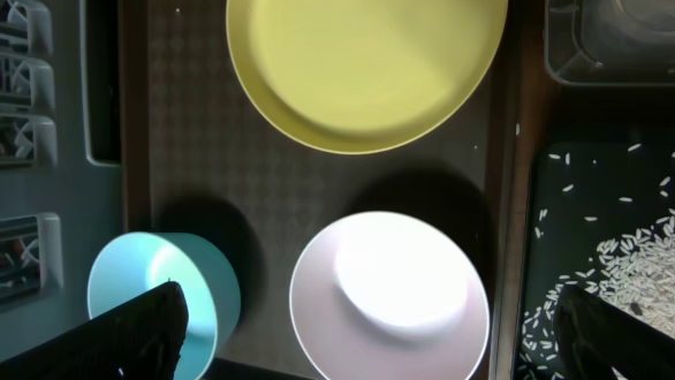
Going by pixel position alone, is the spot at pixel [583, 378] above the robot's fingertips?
No.
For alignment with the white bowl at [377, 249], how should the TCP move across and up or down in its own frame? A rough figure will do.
Right 1 centimetre, down 8 centimetres.
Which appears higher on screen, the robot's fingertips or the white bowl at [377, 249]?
In the photo, the white bowl at [377, 249] appears higher than the robot's fingertips.
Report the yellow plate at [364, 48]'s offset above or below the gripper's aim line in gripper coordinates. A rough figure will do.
Up 5 centimetres.
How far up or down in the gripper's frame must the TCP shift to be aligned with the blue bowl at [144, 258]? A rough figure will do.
The gripper should go 11 centimetres down.
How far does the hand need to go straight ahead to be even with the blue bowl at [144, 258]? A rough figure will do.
About 18 centimetres.
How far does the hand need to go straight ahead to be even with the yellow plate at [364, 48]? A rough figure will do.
About 20 centimetres.
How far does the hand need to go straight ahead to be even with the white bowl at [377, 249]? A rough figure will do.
About 15 centimetres.
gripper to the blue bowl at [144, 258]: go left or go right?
Left.
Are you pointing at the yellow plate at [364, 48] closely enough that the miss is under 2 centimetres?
No.
